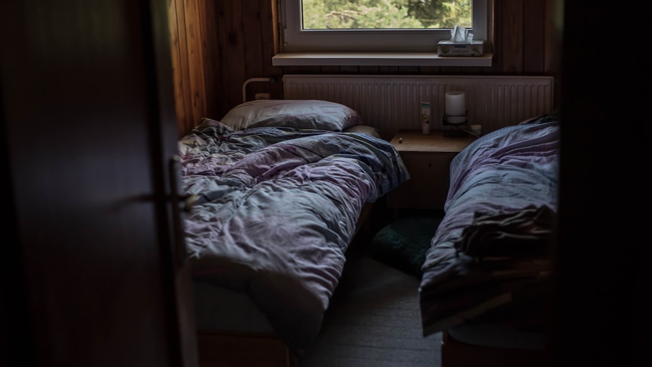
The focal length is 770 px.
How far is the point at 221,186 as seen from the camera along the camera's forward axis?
9.86 ft

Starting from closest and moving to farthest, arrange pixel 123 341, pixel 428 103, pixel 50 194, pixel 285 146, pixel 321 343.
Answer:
pixel 50 194, pixel 123 341, pixel 321 343, pixel 285 146, pixel 428 103

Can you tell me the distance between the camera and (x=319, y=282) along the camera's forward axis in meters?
2.31

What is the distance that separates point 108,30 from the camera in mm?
1229

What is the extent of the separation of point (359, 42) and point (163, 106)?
304 cm

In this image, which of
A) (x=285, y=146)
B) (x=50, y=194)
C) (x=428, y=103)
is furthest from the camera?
(x=428, y=103)

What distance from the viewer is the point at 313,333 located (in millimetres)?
2213

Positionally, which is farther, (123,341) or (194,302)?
(194,302)

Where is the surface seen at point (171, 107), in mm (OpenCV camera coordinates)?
(-289, -143, 1436)

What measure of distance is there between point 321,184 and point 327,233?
18.0 inches

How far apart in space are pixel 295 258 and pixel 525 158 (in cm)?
140

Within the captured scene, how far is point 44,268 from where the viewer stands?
1087mm

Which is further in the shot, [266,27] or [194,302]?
[266,27]

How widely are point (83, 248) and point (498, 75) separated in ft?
10.5

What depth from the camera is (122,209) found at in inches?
50.6

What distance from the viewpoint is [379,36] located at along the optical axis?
14.0 ft

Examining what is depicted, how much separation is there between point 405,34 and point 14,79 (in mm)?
3399

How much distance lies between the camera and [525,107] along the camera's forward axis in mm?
4031

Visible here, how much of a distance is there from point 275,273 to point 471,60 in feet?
6.99

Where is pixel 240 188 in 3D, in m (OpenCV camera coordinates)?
(-0.34, 0.02, 3.03)

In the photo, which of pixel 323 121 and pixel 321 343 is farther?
pixel 323 121

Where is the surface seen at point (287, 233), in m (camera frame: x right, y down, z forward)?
(-0.12, 0.16, 2.50)

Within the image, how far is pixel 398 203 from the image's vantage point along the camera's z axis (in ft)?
12.6
